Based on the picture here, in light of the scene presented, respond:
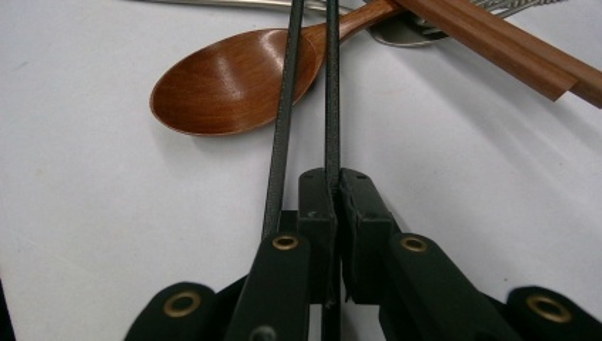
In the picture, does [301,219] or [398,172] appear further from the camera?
[398,172]

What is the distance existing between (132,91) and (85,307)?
0.280 feet

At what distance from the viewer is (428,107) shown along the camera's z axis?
12.3 centimetres

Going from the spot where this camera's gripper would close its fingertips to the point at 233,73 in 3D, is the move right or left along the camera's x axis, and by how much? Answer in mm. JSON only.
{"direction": "left", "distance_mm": 35}

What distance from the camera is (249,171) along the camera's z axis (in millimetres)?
117

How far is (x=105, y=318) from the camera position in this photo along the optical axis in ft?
0.329

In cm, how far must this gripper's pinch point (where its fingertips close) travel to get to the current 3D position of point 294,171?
1.4

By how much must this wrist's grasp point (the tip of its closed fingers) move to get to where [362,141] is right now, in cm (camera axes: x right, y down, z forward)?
(1.5, -1.8, 0.7)

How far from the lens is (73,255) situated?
0.109 m

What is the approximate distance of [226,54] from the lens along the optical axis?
12.2 cm

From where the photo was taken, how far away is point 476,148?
11.6 centimetres

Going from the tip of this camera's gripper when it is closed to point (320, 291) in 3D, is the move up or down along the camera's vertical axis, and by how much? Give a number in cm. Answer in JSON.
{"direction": "down", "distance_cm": 2.2}

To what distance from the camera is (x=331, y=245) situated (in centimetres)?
7.2

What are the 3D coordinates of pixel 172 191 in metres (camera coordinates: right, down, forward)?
(-0.048, 0.008, 0.115)

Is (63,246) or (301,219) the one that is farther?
(63,246)

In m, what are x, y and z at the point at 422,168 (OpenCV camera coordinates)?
(0.045, -0.001, 0.114)

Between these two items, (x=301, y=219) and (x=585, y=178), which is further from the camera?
(x=585, y=178)

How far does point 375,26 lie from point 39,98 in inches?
5.97

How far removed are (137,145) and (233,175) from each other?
0.042 meters

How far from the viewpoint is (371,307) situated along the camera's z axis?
8.4 cm

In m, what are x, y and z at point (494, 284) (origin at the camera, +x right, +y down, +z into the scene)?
(0.063, 0.037, 0.099)

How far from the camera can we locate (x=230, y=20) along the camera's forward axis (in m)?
0.144

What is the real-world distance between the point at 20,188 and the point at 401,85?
0.156 meters

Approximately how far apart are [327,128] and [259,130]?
38 millimetres

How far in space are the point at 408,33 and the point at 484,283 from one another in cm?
10.3
